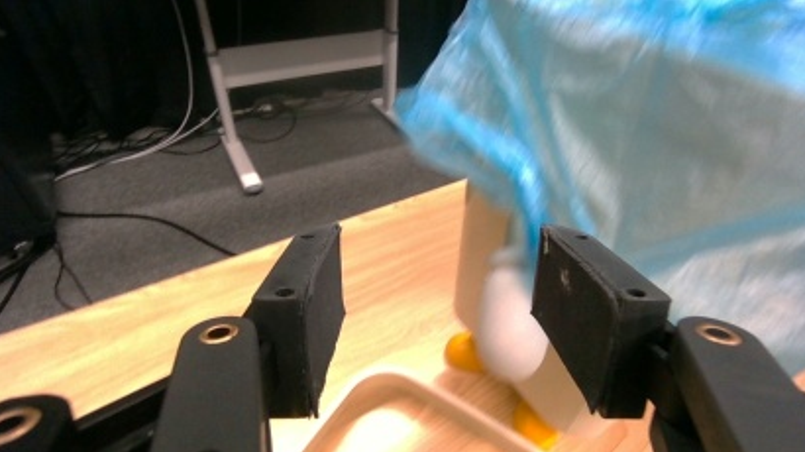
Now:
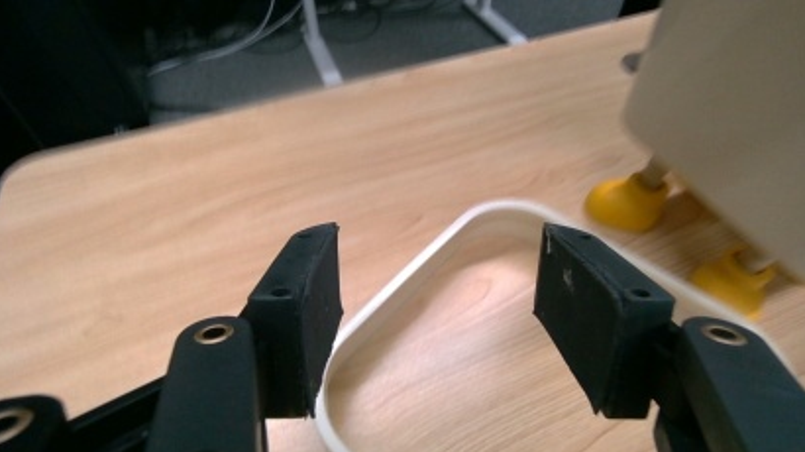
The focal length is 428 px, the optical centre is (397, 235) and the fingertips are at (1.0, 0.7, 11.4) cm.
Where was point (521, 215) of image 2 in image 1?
[394, 377]
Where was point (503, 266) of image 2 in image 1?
[386, 412]
